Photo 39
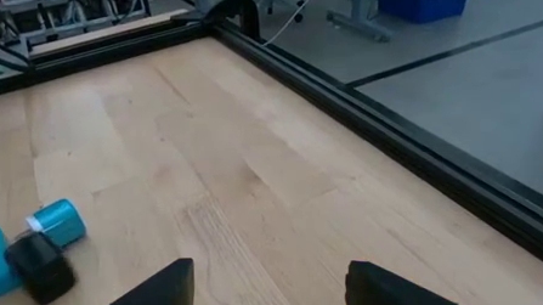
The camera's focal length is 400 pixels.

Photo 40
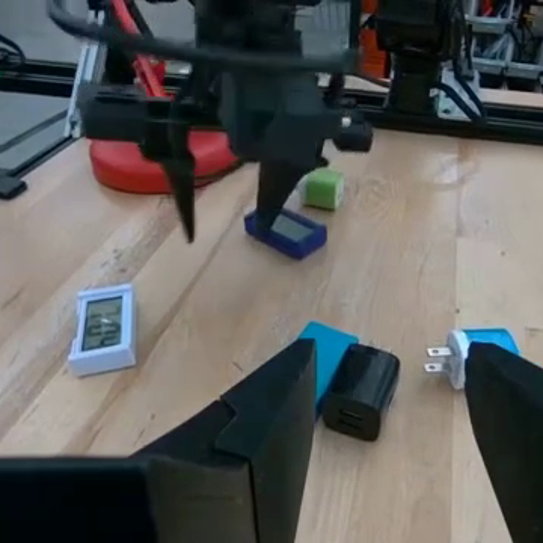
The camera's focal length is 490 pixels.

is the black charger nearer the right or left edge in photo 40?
Right
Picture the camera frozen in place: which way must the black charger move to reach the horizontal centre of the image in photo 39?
Right
